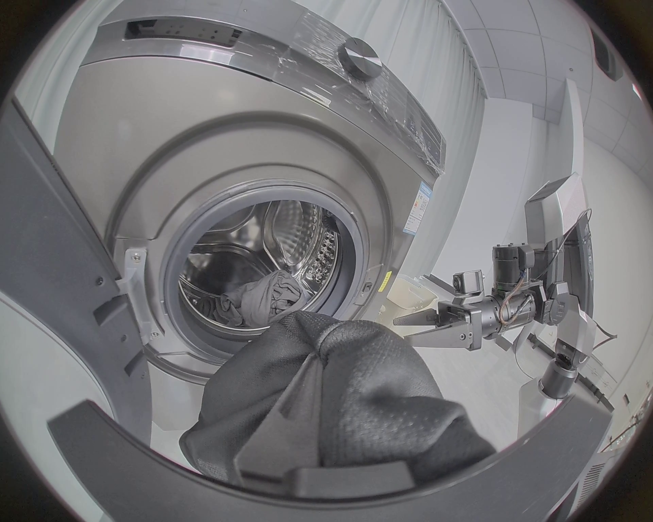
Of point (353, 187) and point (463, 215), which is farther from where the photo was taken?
point (463, 215)

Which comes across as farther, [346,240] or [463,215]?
[463,215]

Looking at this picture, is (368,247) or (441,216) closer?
(368,247)

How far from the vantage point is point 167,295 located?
158 mm

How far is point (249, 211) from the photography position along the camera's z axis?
1.399 ft

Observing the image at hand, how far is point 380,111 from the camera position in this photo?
18.0 cm

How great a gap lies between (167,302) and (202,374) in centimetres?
16.9

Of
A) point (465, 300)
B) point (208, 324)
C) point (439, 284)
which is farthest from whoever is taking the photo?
point (439, 284)

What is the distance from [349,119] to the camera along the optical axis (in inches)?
6.77

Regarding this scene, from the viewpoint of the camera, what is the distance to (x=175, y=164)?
0.115 m

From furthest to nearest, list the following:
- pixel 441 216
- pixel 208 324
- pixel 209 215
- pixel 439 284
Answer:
1. pixel 439 284
2. pixel 441 216
3. pixel 208 324
4. pixel 209 215

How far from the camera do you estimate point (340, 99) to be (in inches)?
6.02

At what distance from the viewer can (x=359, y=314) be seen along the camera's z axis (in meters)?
0.399

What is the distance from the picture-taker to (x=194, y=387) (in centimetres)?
23.0

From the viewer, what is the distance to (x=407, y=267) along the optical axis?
170.7cm

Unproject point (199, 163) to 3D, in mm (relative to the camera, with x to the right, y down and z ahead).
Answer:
(-116, -89, 128)

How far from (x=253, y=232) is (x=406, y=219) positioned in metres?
0.376

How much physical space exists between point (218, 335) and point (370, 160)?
0.382 meters

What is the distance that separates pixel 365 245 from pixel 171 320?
31.4cm

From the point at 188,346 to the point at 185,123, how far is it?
0.278m

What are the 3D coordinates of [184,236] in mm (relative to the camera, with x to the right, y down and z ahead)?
(-140, -24, 147)

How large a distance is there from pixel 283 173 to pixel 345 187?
3.50 inches

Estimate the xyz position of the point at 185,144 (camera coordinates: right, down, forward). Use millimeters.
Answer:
(-123, -102, 111)
